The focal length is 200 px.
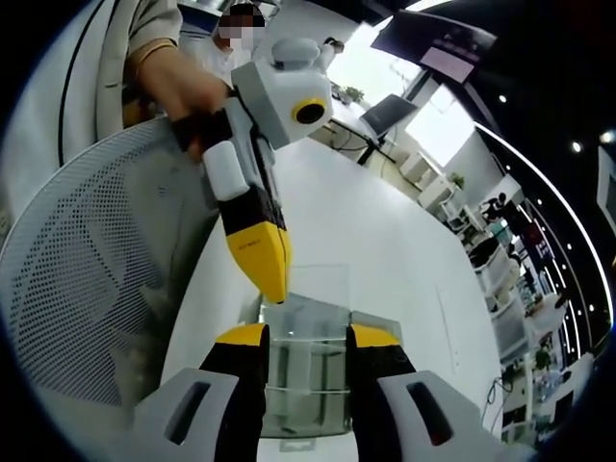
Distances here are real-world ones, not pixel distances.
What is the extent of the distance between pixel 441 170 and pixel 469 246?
7.298 ft

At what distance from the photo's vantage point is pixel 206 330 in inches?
7.29

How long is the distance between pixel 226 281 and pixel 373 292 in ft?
0.839

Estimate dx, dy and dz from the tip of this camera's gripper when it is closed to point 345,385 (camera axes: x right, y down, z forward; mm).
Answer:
(38, 110, 58)

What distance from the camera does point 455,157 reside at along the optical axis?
13.069 ft

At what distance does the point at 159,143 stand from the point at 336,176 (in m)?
0.487

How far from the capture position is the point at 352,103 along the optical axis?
259.1 centimetres

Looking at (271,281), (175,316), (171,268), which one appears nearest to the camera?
(271,281)

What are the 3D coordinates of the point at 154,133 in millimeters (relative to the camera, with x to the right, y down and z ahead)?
(-149, -98, 136)

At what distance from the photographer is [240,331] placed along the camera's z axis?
89 millimetres

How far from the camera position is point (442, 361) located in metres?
0.320

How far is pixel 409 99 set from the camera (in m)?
0.709

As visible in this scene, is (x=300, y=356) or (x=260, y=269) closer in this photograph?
(x=260, y=269)

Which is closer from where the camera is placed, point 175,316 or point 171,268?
point 175,316

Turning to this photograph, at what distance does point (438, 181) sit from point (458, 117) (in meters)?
2.300

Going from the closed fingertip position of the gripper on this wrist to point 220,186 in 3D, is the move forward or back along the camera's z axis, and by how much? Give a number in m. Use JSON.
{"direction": "back", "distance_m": 0.026}

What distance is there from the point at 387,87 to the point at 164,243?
4784 mm

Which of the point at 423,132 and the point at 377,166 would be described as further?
the point at 423,132

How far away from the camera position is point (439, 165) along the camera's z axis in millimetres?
4257

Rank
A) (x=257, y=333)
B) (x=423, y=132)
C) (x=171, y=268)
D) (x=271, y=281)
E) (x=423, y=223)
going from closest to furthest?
(x=257, y=333) → (x=271, y=281) → (x=171, y=268) → (x=423, y=223) → (x=423, y=132)

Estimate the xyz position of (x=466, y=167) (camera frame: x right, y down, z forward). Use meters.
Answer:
(4.213, -1.796, 4.013)

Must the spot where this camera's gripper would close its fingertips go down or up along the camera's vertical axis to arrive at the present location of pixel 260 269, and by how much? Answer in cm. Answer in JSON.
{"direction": "up", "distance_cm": 4.2}

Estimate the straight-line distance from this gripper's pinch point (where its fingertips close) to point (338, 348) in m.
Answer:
0.125

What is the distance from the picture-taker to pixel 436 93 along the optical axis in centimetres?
322.7

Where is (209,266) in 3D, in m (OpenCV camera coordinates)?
(-0.125, 0.039, 0.234)

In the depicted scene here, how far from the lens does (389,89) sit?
3290 mm

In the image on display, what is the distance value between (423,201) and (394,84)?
8.606 feet
